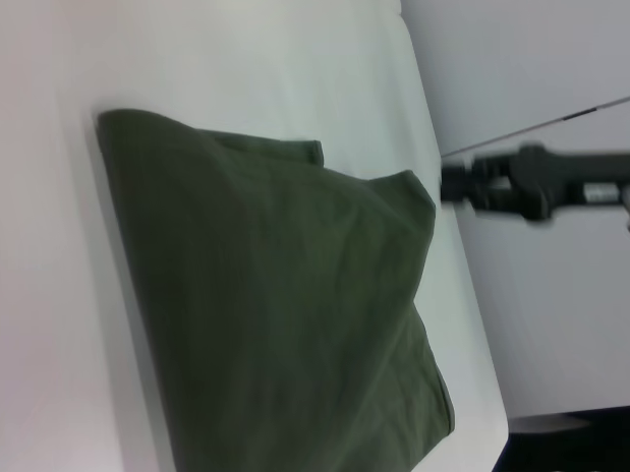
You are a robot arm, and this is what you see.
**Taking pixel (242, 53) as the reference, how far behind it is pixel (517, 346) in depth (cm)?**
Approximately 43.5 cm.

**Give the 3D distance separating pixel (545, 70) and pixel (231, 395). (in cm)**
It comes to 68.5 cm.

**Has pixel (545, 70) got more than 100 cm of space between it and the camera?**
No.

